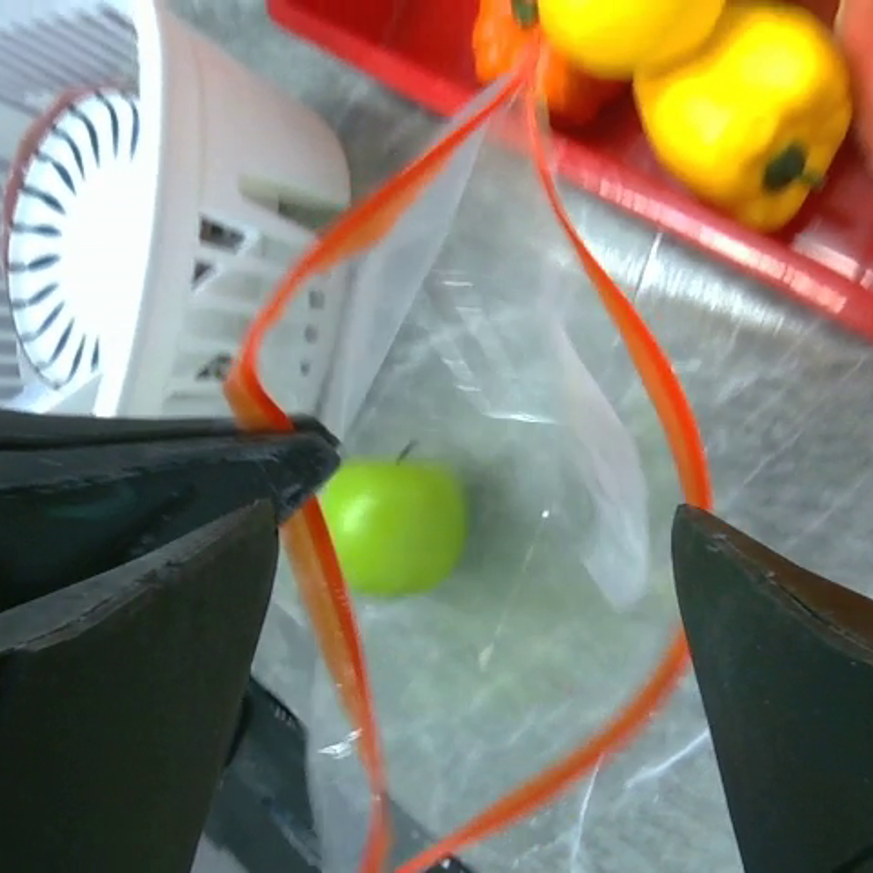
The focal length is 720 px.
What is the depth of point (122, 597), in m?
0.093
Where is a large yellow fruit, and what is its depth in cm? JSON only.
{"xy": [613, 37], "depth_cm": 26.5}
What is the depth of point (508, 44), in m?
0.334
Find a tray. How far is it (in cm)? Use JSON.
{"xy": [848, 259], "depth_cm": 30.8}
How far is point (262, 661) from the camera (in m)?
0.495
